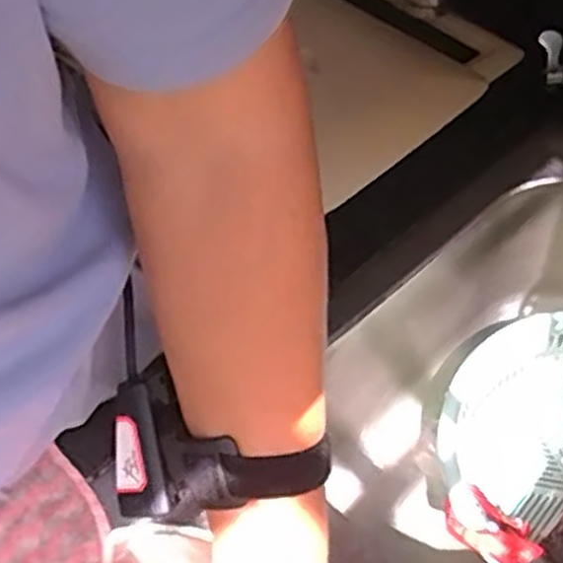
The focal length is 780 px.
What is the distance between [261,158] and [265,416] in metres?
0.119

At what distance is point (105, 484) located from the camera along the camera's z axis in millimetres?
534

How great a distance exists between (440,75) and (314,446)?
495 mm

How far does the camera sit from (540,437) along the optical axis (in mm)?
726

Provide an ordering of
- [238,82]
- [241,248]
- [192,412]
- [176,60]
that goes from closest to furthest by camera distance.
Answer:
[176,60] → [238,82] → [241,248] → [192,412]

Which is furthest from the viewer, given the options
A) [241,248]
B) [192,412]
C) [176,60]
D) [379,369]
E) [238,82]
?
[379,369]

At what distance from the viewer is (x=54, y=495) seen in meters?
0.525

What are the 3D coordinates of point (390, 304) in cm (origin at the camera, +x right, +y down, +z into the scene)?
(9.1, 1.8, 64.0)

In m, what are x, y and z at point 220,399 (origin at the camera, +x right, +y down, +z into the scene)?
(-0.027, 0.053, 0.363)

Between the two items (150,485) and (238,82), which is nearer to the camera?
(238,82)

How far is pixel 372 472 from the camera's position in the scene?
0.712m

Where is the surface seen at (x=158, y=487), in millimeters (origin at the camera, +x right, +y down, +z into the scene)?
(-60, 102, 404)

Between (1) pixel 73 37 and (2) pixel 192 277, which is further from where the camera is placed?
(2) pixel 192 277

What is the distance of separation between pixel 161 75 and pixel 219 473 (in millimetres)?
187

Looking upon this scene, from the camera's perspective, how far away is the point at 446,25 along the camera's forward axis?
807mm

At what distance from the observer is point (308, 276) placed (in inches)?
13.62

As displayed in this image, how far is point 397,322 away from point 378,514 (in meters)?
0.171

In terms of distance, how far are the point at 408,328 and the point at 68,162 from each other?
0.400 metres

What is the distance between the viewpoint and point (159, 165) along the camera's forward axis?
1.080ft

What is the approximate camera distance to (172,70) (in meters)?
0.271

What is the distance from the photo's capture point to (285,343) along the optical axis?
35.4 cm

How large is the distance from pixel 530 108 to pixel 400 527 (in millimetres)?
419

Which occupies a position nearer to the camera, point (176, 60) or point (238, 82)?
point (176, 60)
